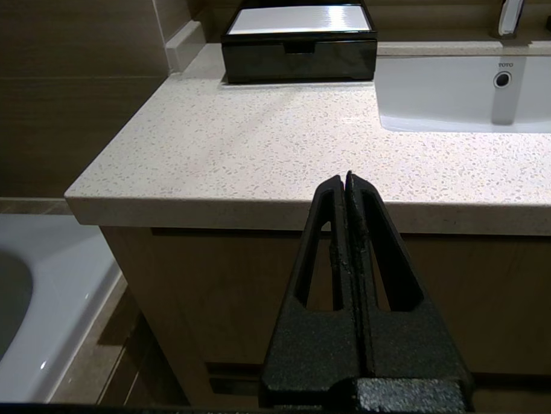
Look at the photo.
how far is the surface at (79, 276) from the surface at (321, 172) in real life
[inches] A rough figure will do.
17 inches
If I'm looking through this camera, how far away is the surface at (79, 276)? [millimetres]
629 millimetres
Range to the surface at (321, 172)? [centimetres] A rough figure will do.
39 centimetres
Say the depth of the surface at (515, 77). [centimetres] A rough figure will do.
66 centimetres
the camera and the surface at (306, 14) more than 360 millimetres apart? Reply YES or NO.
YES
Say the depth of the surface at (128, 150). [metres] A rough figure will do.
0.45 metres
